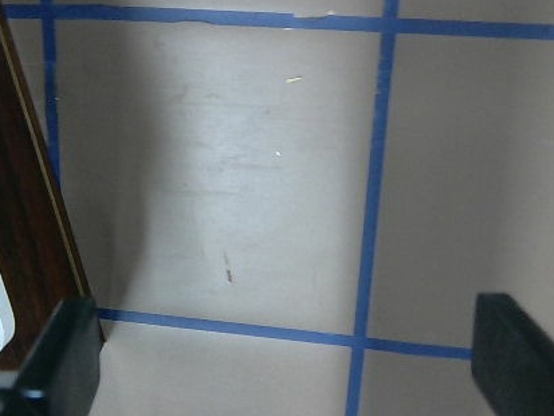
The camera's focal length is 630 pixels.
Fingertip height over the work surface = 0.285m
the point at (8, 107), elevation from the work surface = 0.037m
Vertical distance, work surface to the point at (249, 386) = 0.000m
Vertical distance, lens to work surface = 0.429m
